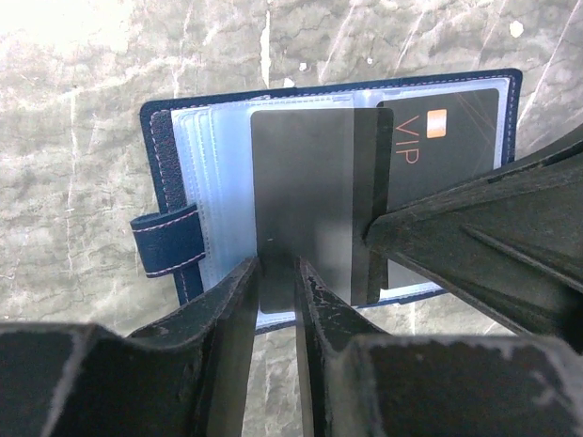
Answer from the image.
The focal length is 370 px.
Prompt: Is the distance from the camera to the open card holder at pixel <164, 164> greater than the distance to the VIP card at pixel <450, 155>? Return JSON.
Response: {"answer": false}

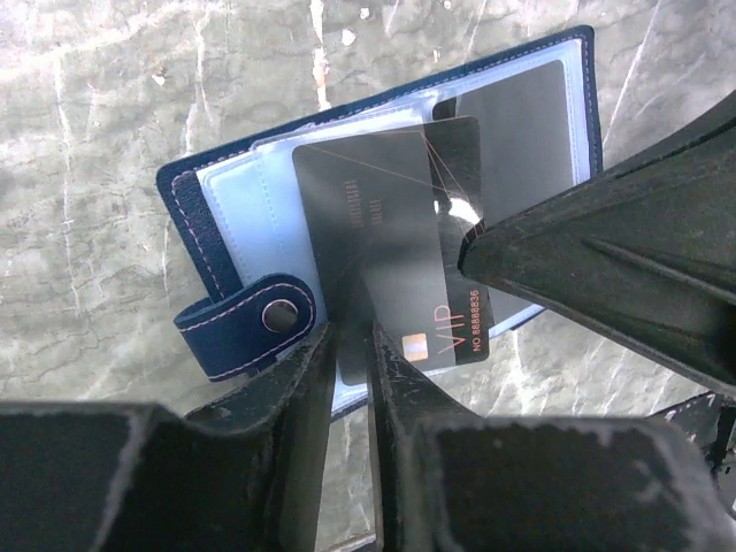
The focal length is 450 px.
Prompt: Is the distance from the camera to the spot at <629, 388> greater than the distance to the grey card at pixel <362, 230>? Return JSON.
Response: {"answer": true}

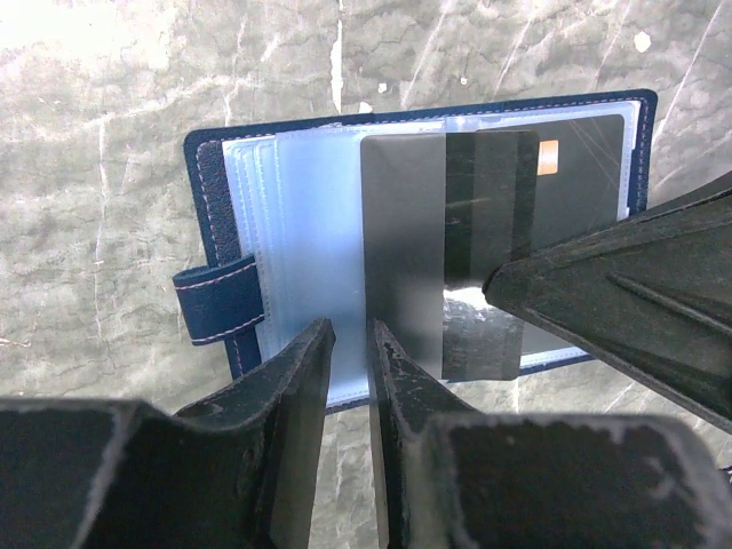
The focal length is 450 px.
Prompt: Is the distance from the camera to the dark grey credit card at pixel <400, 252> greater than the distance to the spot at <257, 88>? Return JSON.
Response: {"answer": true}

